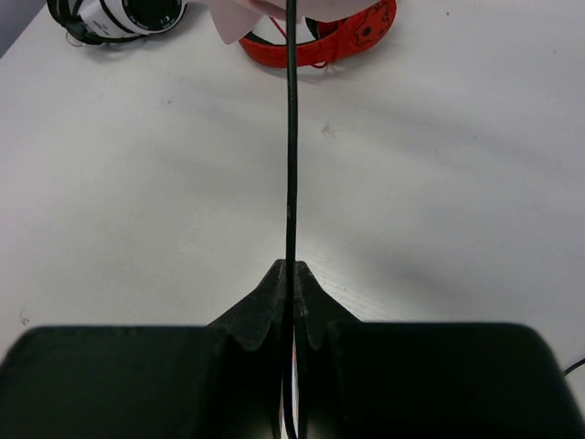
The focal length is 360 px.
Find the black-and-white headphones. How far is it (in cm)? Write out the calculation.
Location: (94, 22)
Edges: (58, 22), (177, 22)
Apparent size = 177 - 58 = 119 px
Actual size ~ 13.8 cm
Distance = focal length * actual size / apparent size = 360 * 13.8 / 119 = 41.7 cm
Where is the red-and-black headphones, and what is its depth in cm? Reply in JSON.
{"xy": [345, 37], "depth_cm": 34.8}
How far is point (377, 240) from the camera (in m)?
0.321
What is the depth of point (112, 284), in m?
0.350
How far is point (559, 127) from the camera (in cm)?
33.0
